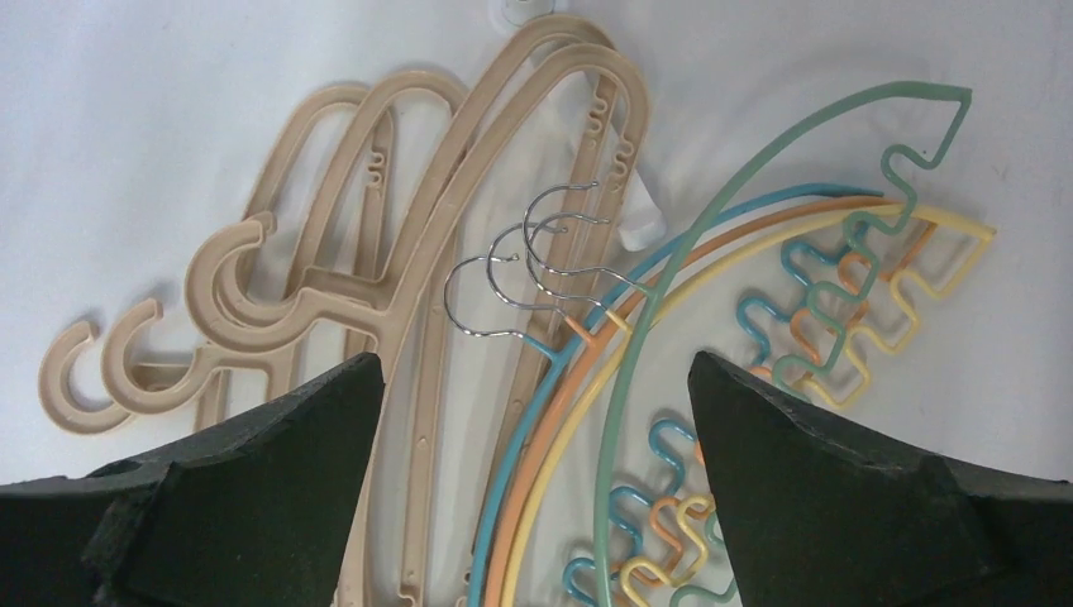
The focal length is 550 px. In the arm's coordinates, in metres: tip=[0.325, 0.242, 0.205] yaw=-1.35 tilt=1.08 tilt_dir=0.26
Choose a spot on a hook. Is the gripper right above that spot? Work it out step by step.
Hook: pixel (568, 186)
Spot straight below the gripper: (558, 386)
Error right in the image ~ 0.006 m
Error up in the image ~ 0.129 m
Image right, in the arm's axes = (cos(yaw), sin(yaw)) = (cos(-1.35), sin(-1.35)) = (0.219, -0.976)
Image up, in the arm's axes = (-sin(yaw), cos(yaw)) = (0.976, 0.219)
Move = error right * image right + error up * image up = 0.006 * (0.219, -0.976) + 0.129 * (0.976, 0.219) = (0.127, 0.022) m
New position = tip + move = (0.325, 0.242) + (0.127, 0.022) = (0.452, 0.264) m
Distance to move = sqrt(0.127**2 + 0.022**2) = 0.129 m
Lined up (within 0.02 m)? 0.129 >= 0.02, so no
